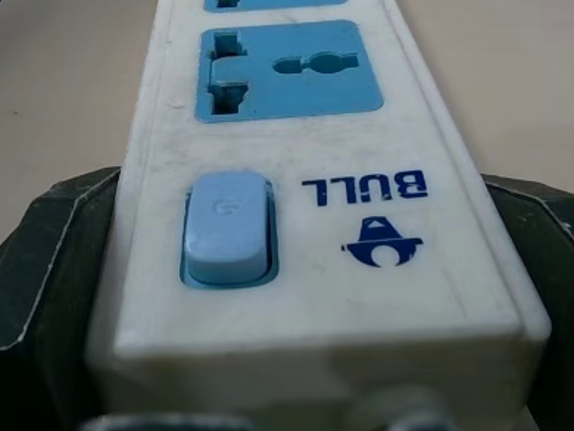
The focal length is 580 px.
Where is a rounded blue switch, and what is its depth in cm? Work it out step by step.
Location: (228, 237)
Edge pixels: (186, 228), (270, 228)
Size in the image = 270 - 186 = 84 px
Real size ≈ 1.1 cm
Distance = focal length × real size / size in the image = 580 × 1.1 / 84 = 7.6 cm
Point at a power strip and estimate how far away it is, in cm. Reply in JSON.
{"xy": [312, 269], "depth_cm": 7.1}
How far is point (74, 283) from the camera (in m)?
0.07
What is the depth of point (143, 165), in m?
0.09
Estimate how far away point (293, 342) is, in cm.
6.5
